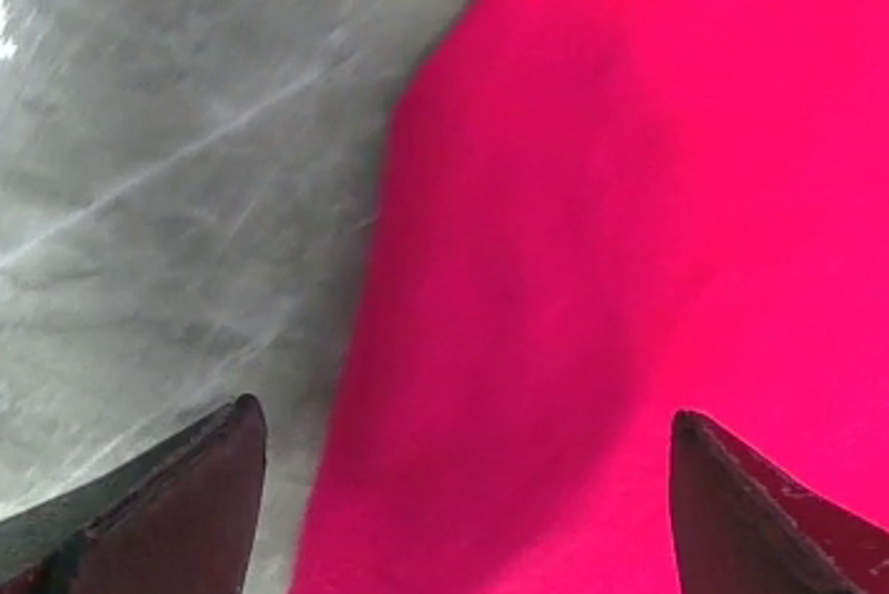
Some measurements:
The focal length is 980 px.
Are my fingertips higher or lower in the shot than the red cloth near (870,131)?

Lower.

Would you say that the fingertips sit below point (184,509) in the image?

No.

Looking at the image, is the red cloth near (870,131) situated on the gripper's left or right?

Right.

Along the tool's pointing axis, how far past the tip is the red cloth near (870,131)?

Around 49 mm.

